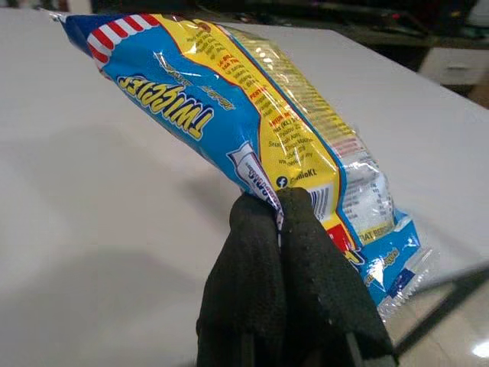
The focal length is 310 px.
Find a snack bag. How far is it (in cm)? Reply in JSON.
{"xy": [216, 84], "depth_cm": 10.5}
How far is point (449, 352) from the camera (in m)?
0.901
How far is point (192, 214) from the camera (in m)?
0.233
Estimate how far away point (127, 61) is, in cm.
10.1
